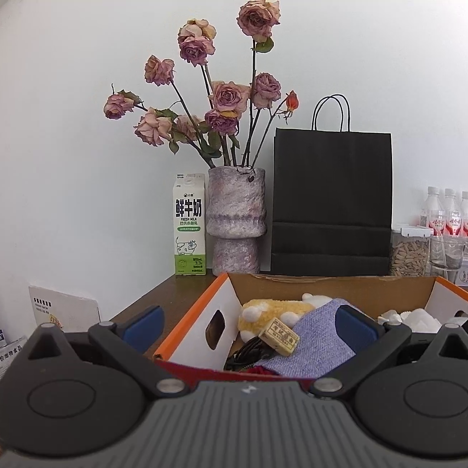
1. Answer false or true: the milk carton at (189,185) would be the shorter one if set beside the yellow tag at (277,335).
False
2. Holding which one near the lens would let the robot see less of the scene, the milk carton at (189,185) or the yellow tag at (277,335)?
The milk carton
